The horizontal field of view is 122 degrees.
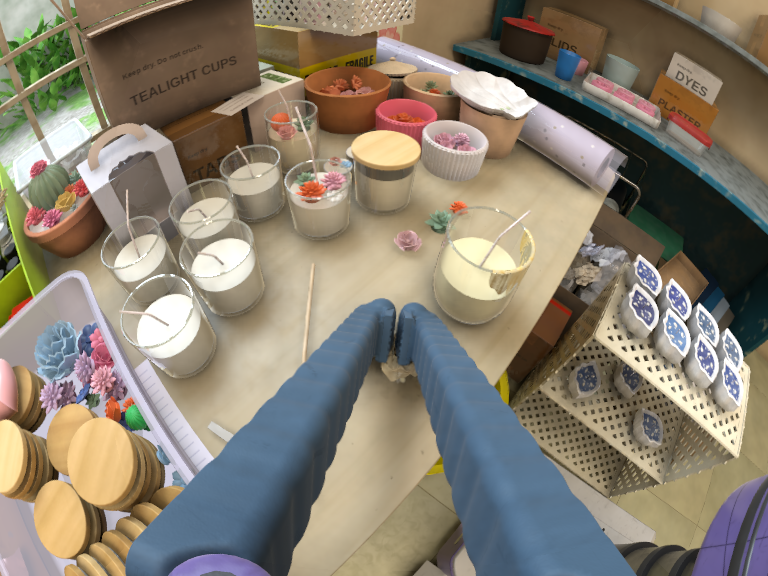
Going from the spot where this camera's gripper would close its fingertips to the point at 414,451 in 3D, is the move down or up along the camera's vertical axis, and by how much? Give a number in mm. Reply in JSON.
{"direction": "down", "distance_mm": 93}

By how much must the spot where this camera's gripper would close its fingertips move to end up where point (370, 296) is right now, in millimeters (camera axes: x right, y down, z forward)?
(-23, -27, 47)

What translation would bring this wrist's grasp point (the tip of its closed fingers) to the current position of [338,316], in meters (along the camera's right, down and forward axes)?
(-0.052, -0.009, 0.032)

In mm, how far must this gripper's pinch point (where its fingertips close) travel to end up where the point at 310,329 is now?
80

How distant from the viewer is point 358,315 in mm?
260

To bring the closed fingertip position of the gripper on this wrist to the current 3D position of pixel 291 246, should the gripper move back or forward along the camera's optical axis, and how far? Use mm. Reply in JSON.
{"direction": "forward", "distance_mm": 80}

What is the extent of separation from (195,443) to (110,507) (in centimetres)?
9.4

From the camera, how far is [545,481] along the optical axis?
78 millimetres

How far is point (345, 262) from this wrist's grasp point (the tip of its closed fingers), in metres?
0.106

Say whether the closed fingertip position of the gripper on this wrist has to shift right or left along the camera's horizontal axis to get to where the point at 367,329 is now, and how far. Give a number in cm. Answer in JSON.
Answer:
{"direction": "left", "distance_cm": 2.0}

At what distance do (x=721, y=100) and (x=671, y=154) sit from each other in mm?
558

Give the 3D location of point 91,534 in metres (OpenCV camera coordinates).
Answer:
(-0.227, 0.191, 0.166)

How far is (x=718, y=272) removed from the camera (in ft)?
3.890

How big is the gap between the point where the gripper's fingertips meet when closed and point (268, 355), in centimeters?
11.4

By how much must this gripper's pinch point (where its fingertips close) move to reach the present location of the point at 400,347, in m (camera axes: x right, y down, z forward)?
(0.003, 0.009, -0.032)

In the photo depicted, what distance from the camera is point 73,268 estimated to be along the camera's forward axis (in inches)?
13.57

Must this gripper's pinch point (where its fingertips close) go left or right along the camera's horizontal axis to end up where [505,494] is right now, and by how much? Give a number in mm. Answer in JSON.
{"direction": "right", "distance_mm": 20}

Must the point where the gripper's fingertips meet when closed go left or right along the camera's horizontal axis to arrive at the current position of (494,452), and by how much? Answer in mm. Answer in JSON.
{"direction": "right", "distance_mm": 22}

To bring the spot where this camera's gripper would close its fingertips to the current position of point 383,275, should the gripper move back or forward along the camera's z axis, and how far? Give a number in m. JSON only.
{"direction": "forward", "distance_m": 0.064}

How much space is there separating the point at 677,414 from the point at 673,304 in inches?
15.95
